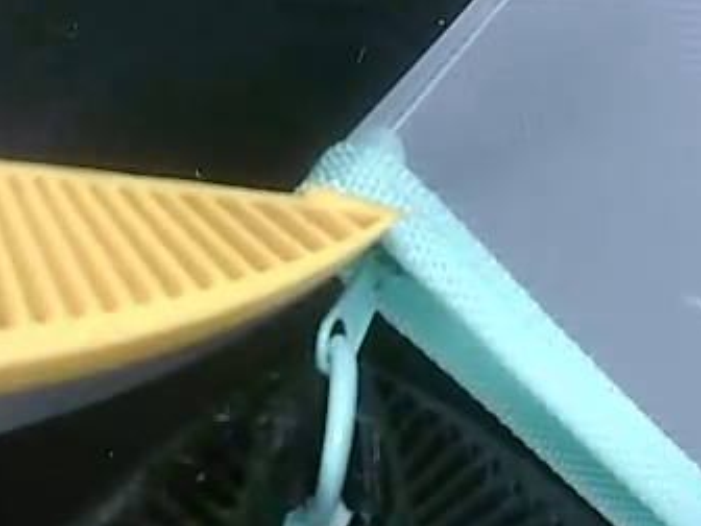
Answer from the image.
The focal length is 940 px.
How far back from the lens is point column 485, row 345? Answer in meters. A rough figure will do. 0.13 meters, roughly.
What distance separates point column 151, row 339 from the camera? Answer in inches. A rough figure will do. Looks like 4 inches.
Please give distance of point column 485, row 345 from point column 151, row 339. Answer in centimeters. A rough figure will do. 5 centimeters
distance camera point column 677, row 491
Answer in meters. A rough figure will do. Its depth is about 0.14 meters.
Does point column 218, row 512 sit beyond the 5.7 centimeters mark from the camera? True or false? True.
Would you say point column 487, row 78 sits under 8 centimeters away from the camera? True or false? False.
